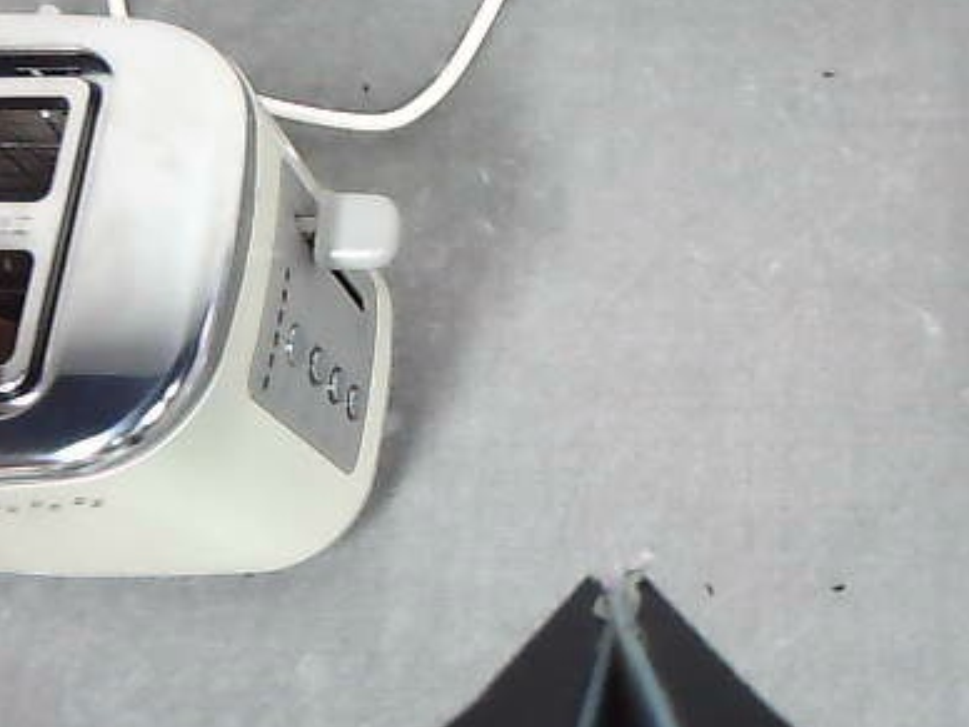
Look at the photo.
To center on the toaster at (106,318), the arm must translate left.
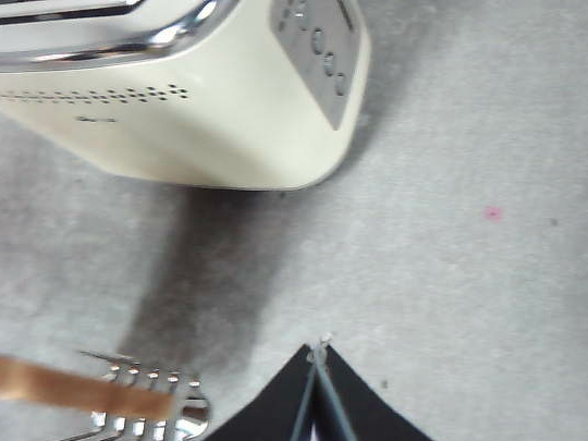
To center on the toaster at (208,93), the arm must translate left.
